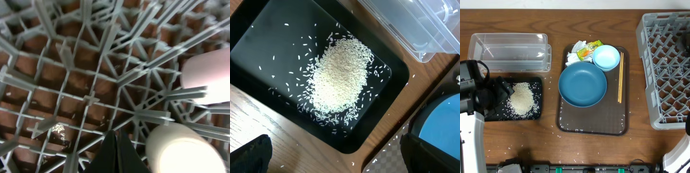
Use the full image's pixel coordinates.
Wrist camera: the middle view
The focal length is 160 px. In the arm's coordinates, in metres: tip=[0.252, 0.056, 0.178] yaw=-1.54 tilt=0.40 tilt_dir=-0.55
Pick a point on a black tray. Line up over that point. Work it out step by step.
Black tray: pixel (233, 48)
Going straight down, the gripper lands at: (310, 93)
Offset right in the image: about -0.118 m
Offset up in the image: about 0.074 m
Image right, in the arm's axes = (cos(yaw), sin(yaw)) = (cos(-1.54), sin(-1.54)) = (0.031, -1.000)
Image up, in the arm's axes = (-sin(yaw), cos(yaw)) = (1.000, 0.031)
Move = offset right * image right + offset up * image up = -0.118 * (0.031, -1.000) + 0.074 * (1.000, 0.031) = (0.070, 0.120) m
Target = tip + move = (0.252, 0.056) + (0.070, 0.120) = (0.322, 0.176) m
Length of the move = sqrt(0.070^2 + 0.120^2) = 0.139 m
Lined up to begin with (within 0.02 m)? 0.139 >= 0.02, so no
